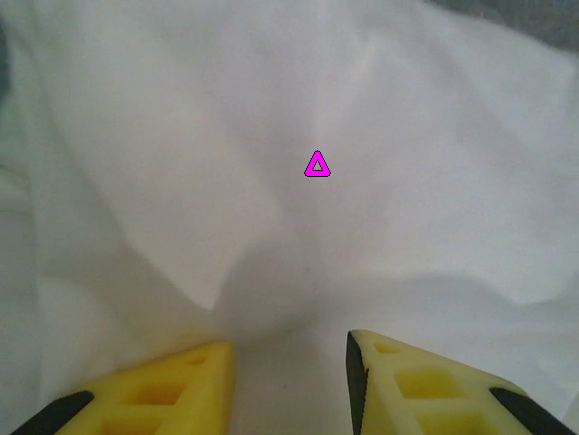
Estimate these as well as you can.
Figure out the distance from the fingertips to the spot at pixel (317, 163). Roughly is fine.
~3 in
